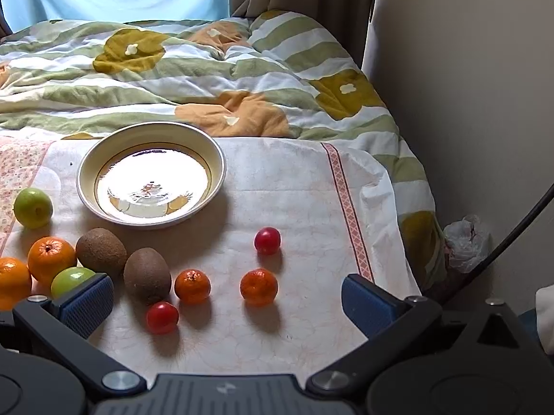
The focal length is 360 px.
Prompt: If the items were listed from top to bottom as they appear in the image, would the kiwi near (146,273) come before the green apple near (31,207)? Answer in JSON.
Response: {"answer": "no"}

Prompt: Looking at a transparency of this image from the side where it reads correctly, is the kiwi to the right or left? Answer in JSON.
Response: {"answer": "left"}

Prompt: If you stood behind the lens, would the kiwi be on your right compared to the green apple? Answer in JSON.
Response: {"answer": "yes"}

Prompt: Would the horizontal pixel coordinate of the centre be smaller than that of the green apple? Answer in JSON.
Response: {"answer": "no"}

